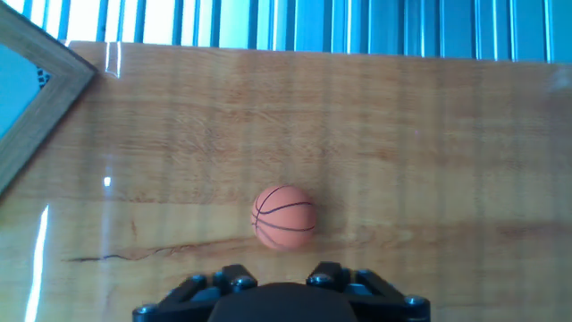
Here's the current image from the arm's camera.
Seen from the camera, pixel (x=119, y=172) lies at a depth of 406 mm.
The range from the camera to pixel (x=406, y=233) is 404 mm.
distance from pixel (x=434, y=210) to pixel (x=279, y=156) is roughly 166 mm
